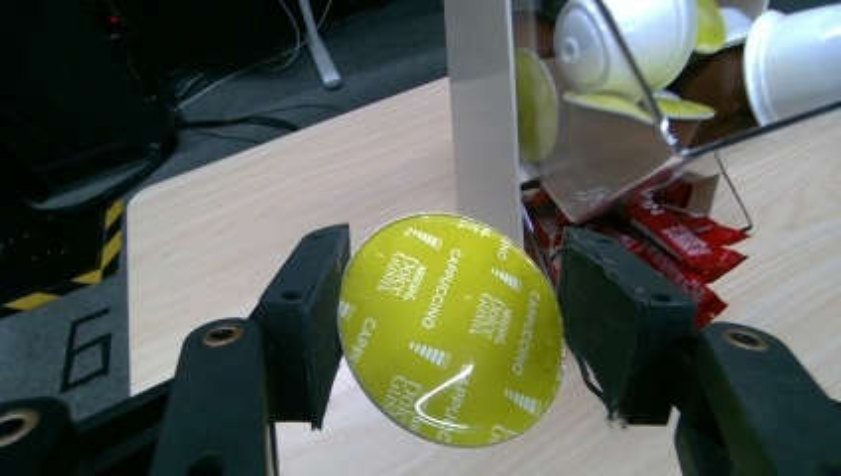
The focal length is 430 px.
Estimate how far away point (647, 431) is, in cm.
25.7
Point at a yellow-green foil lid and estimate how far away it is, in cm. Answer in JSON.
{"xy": [451, 332], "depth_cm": 8.9}
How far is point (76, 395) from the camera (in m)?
1.004
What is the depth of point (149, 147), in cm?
155.1
